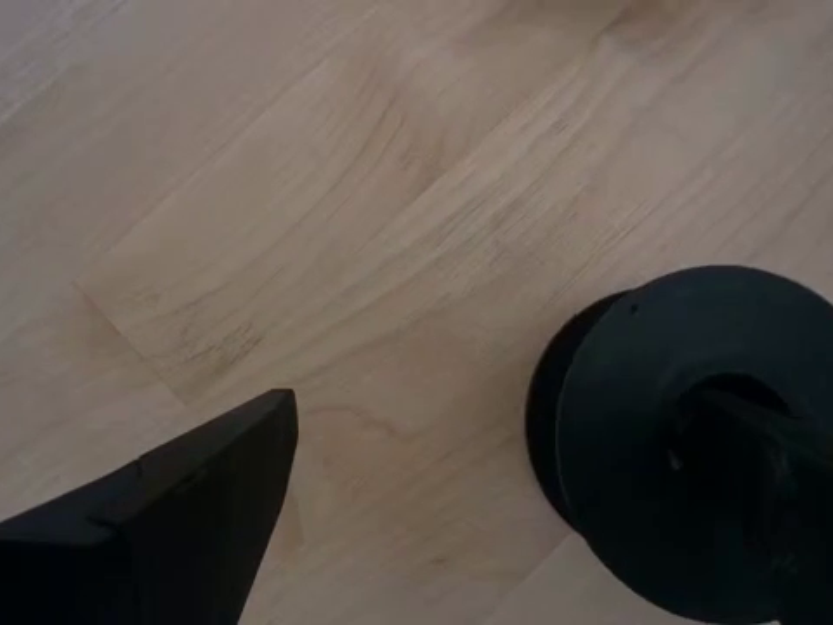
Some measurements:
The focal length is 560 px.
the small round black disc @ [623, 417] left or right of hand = Right
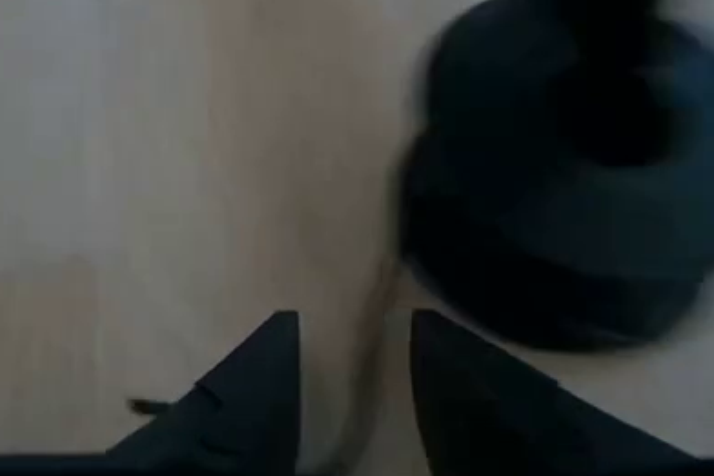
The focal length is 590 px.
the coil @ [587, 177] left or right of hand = Right
